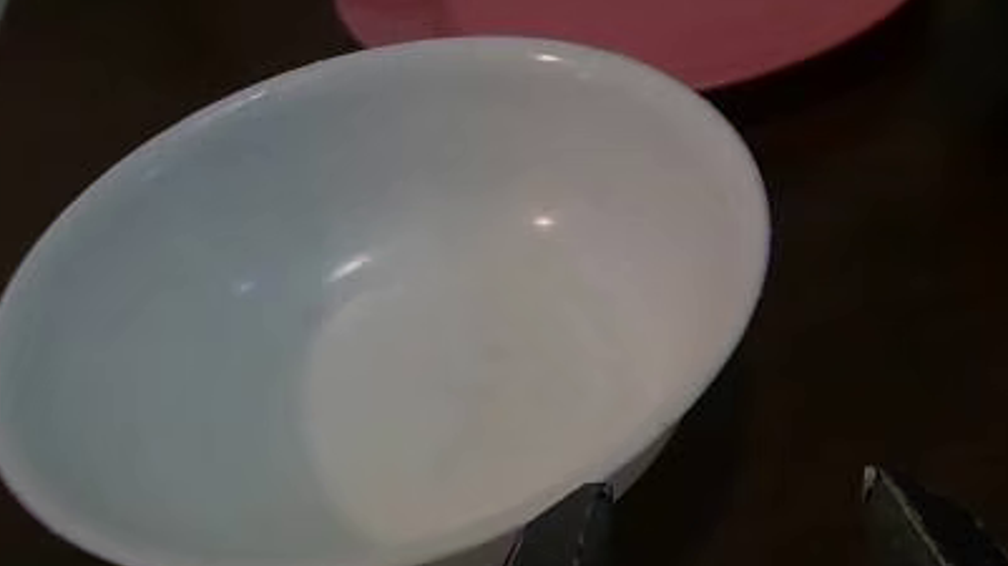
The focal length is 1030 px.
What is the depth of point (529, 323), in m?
0.25
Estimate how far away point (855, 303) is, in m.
0.25
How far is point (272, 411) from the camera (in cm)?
23.5
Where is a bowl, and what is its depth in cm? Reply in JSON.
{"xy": [418, 293], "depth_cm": 25.7}
